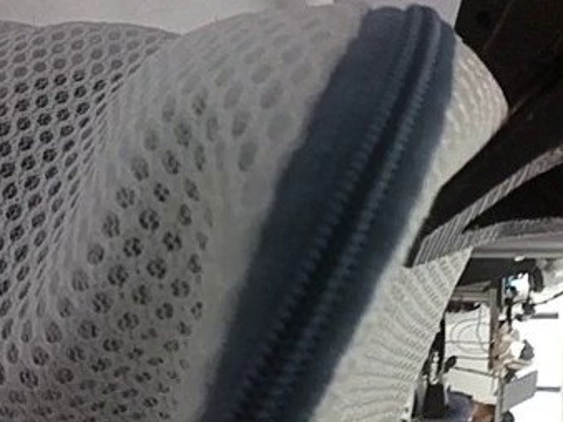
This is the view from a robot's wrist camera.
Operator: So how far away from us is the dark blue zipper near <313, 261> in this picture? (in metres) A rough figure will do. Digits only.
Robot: 0.06
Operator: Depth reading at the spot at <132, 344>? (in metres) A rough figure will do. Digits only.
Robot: 0.09
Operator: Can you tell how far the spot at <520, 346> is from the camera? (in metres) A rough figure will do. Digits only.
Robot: 2.89
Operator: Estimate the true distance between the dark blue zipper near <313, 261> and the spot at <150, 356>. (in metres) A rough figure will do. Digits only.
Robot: 0.04
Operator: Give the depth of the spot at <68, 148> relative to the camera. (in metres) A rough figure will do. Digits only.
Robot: 0.10
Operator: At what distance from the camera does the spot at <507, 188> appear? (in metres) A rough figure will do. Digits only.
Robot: 0.12
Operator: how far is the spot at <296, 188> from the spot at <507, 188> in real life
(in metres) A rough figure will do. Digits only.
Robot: 0.07
